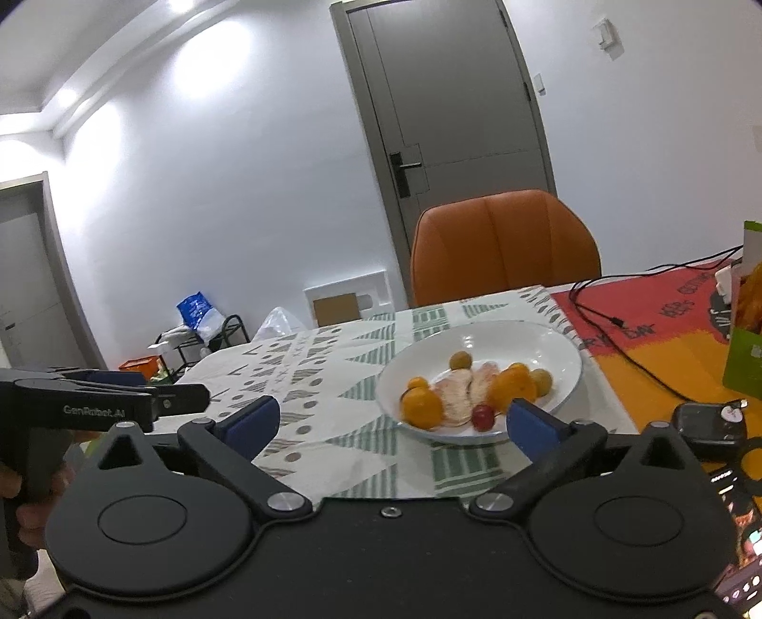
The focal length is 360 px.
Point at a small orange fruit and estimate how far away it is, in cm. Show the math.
Pixel: (422, 404)
Edge pixels: (401, 408), (443, 408)
Size in the image = 443 − 401 = 42 px
True size ≈ 3.7 cm
Depth = focal length × true size ÷ size in the image = 360 × 3.7 ÷ 42 = 31.7 cm
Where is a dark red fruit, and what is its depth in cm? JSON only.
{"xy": [482, 415], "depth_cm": 29.3}
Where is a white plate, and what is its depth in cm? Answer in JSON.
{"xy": [506, 342], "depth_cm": 39.7}
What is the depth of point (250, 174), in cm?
173.6
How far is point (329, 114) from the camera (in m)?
1.594
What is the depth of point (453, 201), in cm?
170.4
